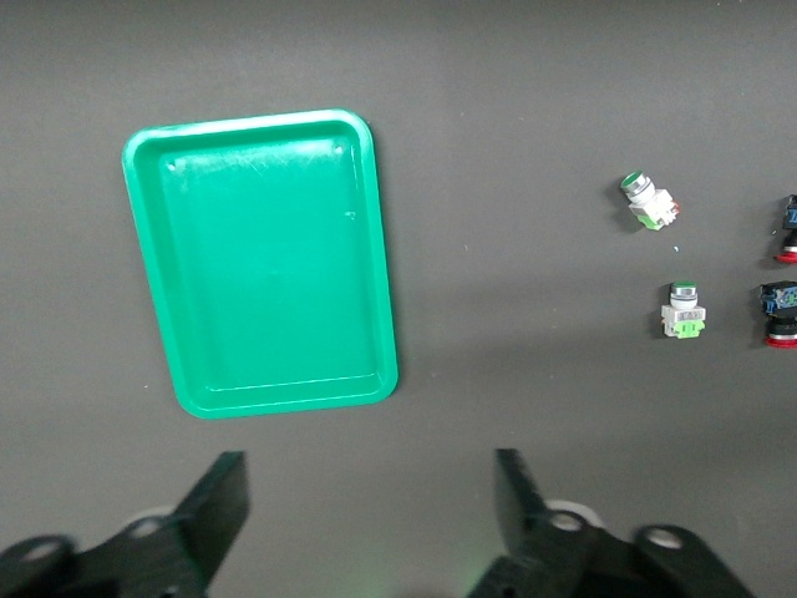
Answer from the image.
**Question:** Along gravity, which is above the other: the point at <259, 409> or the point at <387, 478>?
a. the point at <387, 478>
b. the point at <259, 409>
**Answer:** b.

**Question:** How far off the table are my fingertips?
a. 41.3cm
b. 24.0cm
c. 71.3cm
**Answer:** a.

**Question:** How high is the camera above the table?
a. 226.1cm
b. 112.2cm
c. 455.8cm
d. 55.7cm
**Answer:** d.

